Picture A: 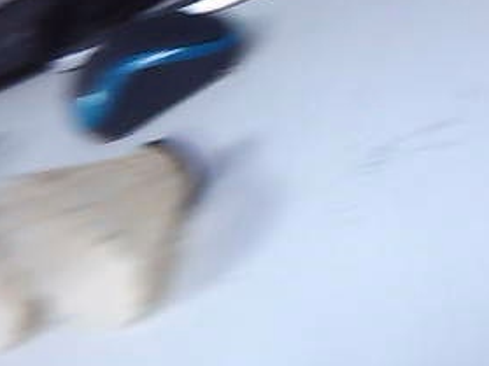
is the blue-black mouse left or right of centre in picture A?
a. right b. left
b

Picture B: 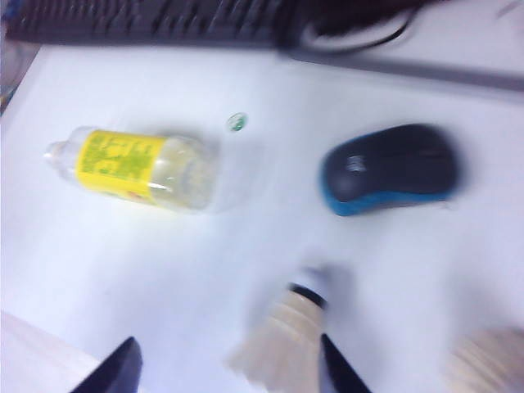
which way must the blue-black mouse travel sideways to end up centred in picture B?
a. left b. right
a

